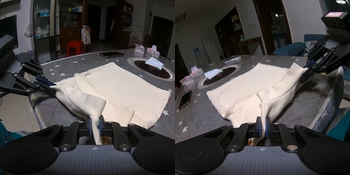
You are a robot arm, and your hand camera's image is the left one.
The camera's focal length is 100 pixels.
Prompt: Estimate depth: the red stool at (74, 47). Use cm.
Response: 199 centimeters.

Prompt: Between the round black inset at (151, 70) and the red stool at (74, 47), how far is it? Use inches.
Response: 71 inches.

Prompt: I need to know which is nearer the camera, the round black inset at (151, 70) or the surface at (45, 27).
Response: The round black inset at (151, 70).

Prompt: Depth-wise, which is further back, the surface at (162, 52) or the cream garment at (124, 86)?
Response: The surface at (162, 52).

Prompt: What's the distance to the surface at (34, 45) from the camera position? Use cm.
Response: 145 centimeters.

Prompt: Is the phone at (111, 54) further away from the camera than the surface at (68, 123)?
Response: Yes.

